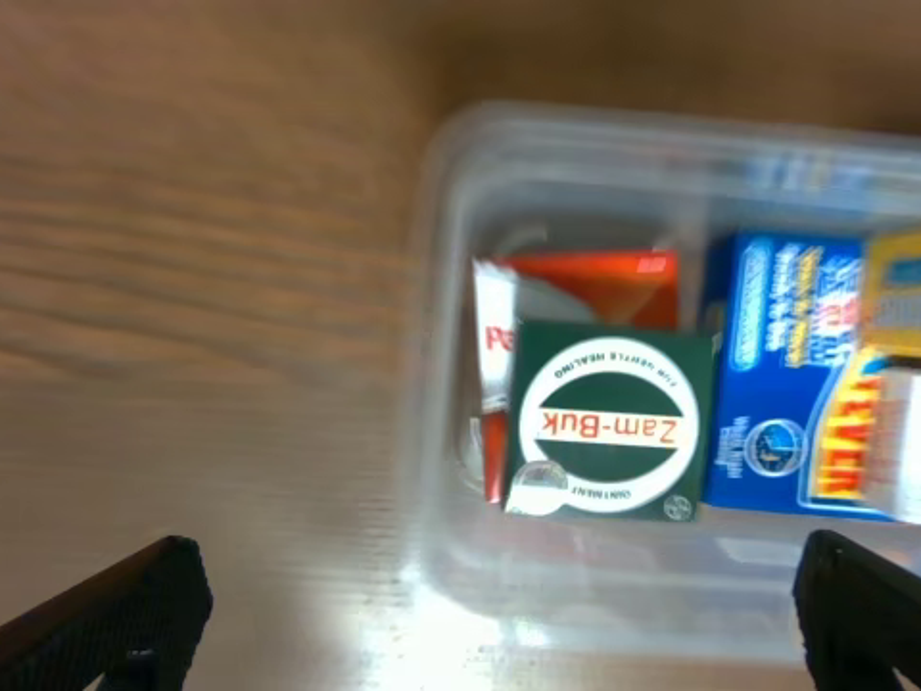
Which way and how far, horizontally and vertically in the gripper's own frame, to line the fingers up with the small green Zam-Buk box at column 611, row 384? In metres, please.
0.041 metres to the right and 0.029 metres down

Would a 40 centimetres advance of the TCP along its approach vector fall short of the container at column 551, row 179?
no

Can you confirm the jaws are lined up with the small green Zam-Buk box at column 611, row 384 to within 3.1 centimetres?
no

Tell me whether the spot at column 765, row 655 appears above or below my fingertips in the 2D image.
below

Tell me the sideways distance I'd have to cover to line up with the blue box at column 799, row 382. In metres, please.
0.119 metres to the right

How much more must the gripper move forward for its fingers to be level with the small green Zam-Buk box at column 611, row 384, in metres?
0.108 metres

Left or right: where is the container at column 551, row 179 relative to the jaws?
right

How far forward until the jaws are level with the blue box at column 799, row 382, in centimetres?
13.5 centimetres

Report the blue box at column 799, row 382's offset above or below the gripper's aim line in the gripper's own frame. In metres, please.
0.044 metres down

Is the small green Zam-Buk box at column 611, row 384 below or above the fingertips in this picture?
above

